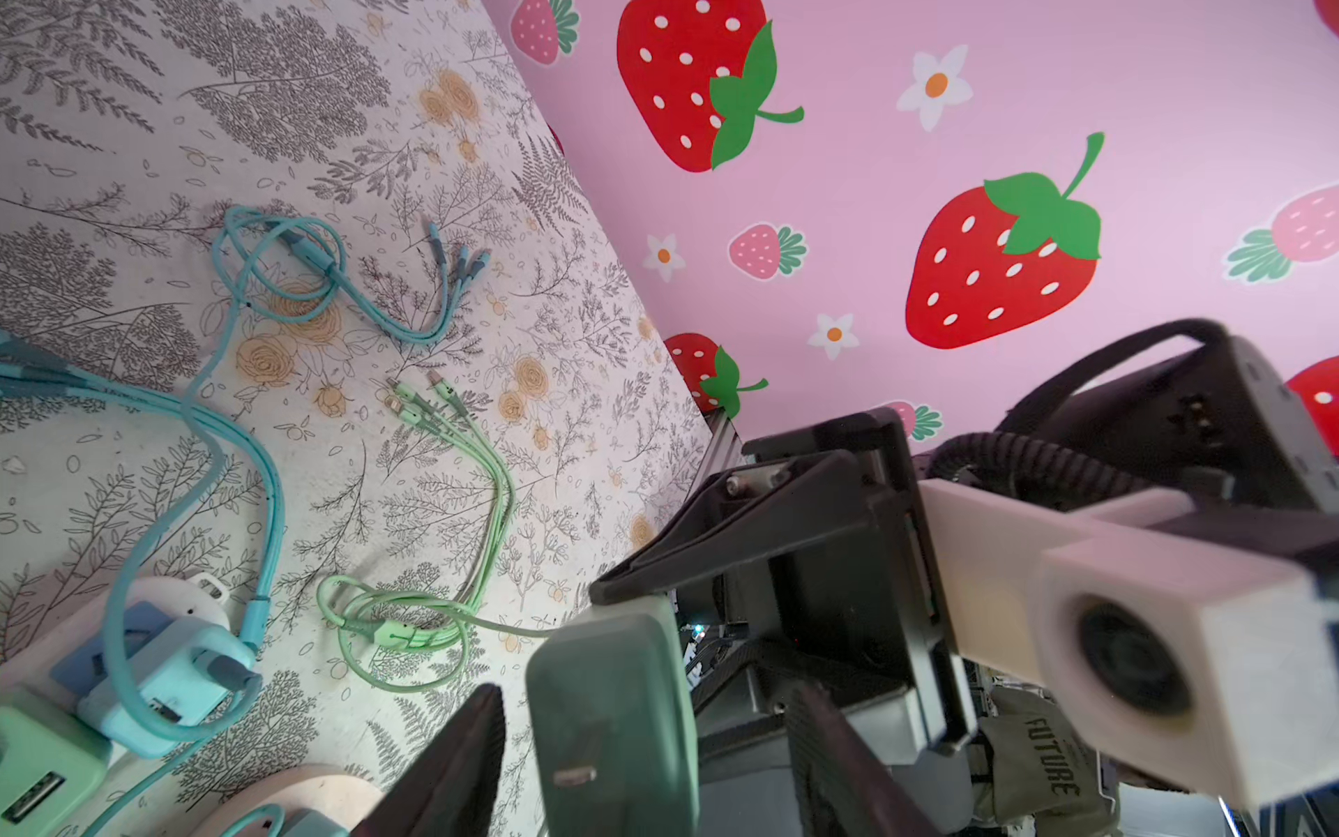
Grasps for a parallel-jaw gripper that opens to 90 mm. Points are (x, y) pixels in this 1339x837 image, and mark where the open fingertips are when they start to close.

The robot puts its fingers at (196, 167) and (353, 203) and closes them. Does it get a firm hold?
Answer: No

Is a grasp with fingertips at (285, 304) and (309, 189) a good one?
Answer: No

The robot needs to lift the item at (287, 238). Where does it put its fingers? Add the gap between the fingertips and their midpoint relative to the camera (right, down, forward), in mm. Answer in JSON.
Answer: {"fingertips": [[384, 305], [393, 354]], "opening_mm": 36, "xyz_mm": [-191, -75, 343]}

